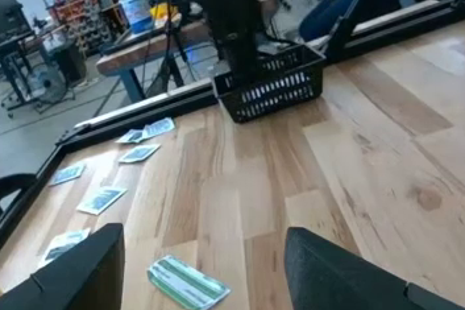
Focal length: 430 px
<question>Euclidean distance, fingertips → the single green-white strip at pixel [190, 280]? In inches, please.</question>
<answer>10.6</answer>
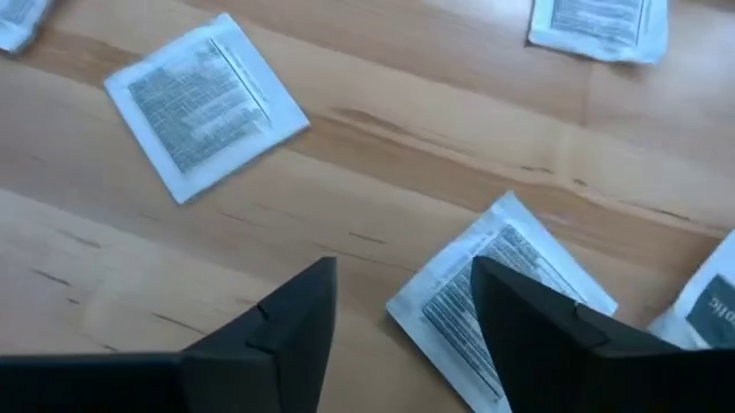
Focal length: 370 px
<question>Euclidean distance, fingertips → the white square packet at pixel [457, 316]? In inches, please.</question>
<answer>0.8</answer>
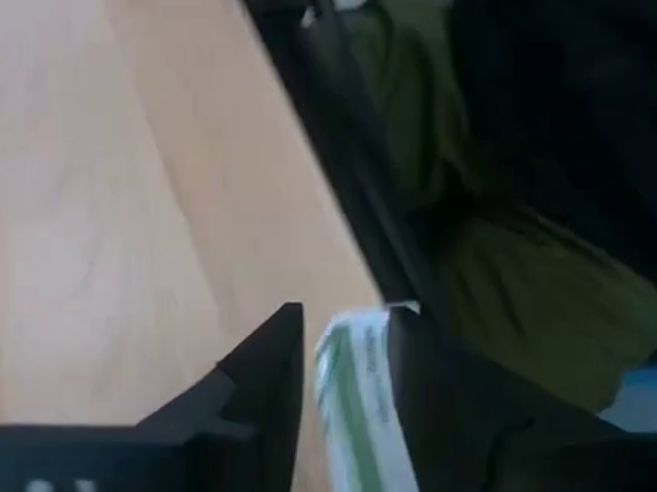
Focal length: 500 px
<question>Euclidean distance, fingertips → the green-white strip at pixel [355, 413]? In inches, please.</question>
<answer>2.5</answer>
